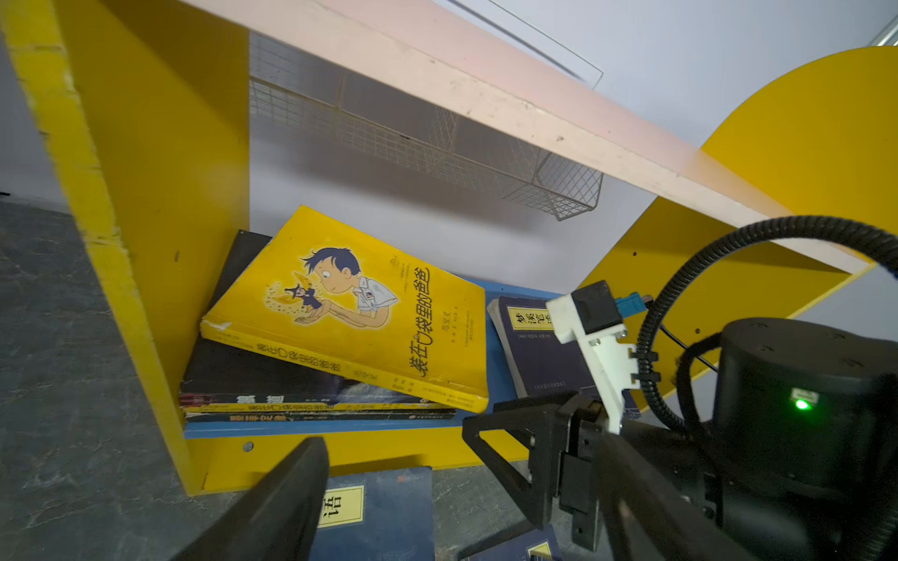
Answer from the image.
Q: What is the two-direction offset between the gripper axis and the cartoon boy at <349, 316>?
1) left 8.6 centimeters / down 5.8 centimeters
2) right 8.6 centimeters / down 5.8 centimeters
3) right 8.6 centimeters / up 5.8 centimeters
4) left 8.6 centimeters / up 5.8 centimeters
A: 1
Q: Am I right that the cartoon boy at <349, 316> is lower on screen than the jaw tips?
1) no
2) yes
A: 1
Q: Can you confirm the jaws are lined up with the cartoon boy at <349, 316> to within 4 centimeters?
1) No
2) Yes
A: 1
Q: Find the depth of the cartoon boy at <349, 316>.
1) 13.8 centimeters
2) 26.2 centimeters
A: 2
